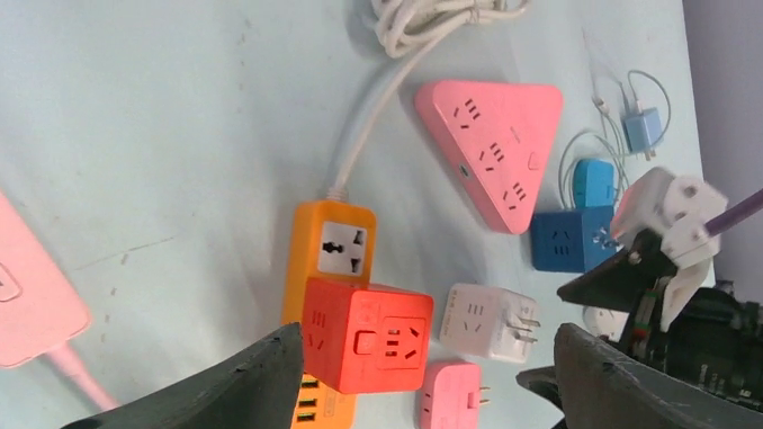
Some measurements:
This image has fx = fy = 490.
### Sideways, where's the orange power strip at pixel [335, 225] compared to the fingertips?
Left 6.3 centimeters.

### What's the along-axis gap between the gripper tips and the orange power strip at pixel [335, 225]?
14.9 centimeters.

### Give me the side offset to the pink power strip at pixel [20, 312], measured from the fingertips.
Left 19.3 centimeters.

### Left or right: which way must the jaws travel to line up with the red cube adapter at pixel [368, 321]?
Left.

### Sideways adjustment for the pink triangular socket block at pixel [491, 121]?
Right 5.0 centimeters.

